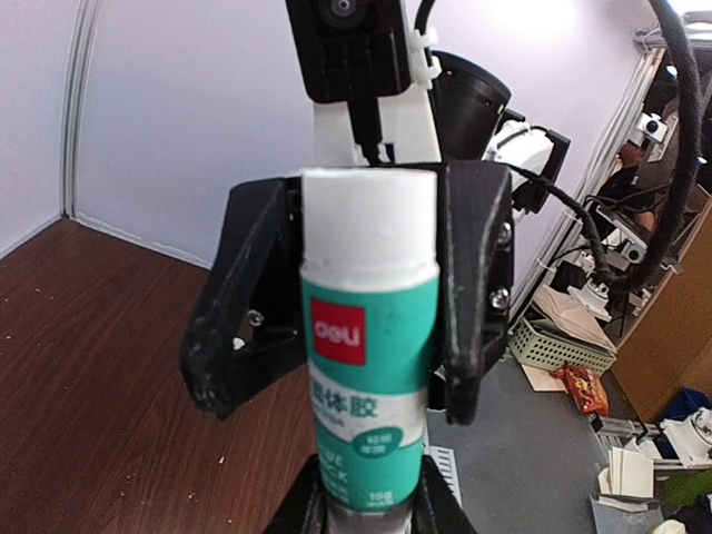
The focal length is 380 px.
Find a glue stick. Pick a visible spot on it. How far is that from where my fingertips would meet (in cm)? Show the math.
Where the fingertips would meet: pixel (369, 473), depth: about 9.3 cm
Glue stick: pixel (369, 269), depth: about 4.9 cm
Forward = object depth - fingertip depth = 4.9 - 9.3 = -4.4 cm
Right of the fingertips: about -0.1 cm
Down from the fingertips: about -5.4 cm
Distance = sqrt(forward^2 + right^2 + down^2) = sqrt((-4.4)^2 + (-0.1)^2 + (-5.4)^2) = 7.0 cm
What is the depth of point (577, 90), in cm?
54.8
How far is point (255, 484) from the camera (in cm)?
37.1
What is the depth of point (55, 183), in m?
0.589
